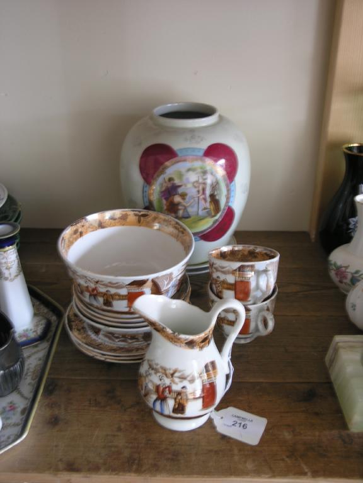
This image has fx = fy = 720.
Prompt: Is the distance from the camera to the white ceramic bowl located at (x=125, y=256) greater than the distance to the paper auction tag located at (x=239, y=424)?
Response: Yes.

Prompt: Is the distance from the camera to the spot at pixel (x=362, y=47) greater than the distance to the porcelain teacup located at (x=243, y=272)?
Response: Yes.

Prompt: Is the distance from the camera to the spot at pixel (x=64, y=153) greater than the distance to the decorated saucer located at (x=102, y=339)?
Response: Yes.

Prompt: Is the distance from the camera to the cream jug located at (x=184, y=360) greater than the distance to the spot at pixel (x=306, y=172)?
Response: No.

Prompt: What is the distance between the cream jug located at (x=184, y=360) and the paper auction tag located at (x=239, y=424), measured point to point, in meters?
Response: 0.093 meters.

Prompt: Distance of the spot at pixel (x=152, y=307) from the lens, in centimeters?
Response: 71.3 centimeters.

